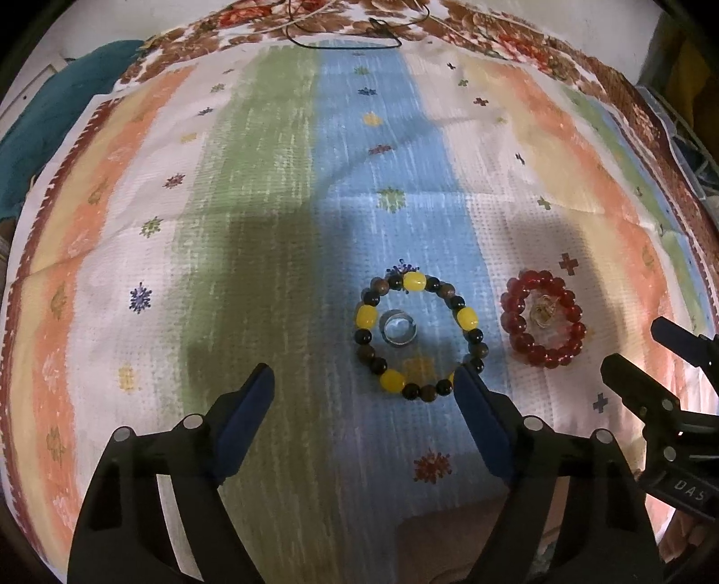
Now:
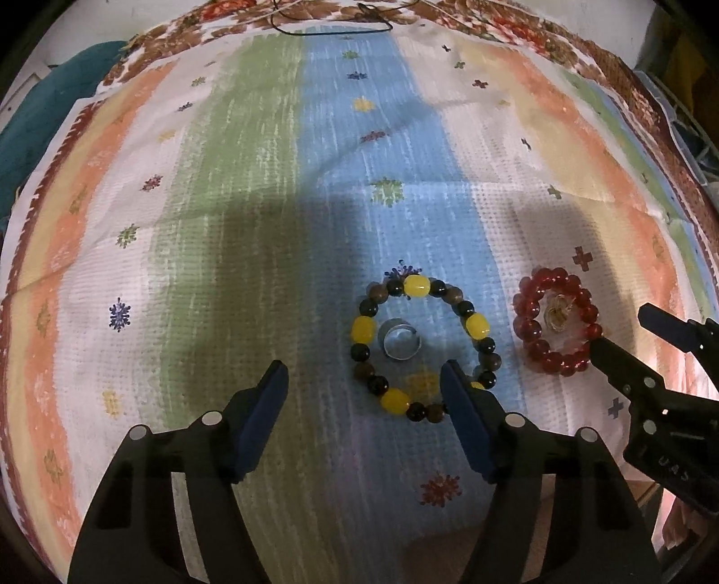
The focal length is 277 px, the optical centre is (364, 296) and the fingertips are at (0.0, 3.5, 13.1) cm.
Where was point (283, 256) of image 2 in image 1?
[298, 251]
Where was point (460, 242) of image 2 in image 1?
[454, 246]
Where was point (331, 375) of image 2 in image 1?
[337, 356]
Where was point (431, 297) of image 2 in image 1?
[426, 292]
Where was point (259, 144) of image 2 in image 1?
[277, 151]
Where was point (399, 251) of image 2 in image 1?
[400, 251]
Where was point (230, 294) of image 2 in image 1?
[248, 283]
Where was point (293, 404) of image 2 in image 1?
[301, 380]
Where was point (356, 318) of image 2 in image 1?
[360, 306]
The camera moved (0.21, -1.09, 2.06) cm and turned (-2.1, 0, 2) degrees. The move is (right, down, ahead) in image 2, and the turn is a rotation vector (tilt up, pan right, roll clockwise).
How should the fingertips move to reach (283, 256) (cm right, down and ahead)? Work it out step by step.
Same point in image 1: (298, 251)
Lens distortion: small
With the camera's turn undone = (298, 251) rotated by (2.1, 0, -2) degrees = (296, 243)
Disparity in x = 296 − 283 = 13 px
Pixels from centre = 296 − 364 = -68 px
Depth = (focal length × move right − pixels from centre × move ahead) / disparity = (277 × 0.21 − (-68) × 2.06) / 13 = (58.17 − (-140.08)) / 13 = 198.25 / 13 = 15.2 cm
Right of the camera ≈ -4.6 cm
Down from the camera ≈ -2.3 cm
From the fingertips = (right, down, depth) − fingertips = (-4.6, -2.3, 15.2) − (0.0, 3.5, 13.1) = (-4.6, -5.8, 2.1) cm
Between the fingers? no
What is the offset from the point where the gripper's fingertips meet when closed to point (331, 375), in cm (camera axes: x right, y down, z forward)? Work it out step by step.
Same point in image 1: (337, 356)
Lens distortion: small
With the camera's turn undone = (337, 356) rotated by (2.1, 0, -2) degrees = (339, 346)
Disparity in y = 346 − 375 = -29 px
Pixels from centre = 346 − 296 = 50 px
Depth = (focal length × move down − pixels from centre × move ahead) / disparity = (277 × (-1.09) − 50 × 2.06) / (-29) = (-301.93 − 103) / (-29) = -404.93 / (-29) = 14.0 cm
Right of the camera ≈ -1.7 cm
Down from the camera ≈ 4.2 cm
From the fingertips = (right, down, depth) − fingertips = (-1.7, 4.2, 14.0) − (0.0, 3.5, 13.1) = (-1.7, 0.7, 0.9) cm
Between the fingers? maybe
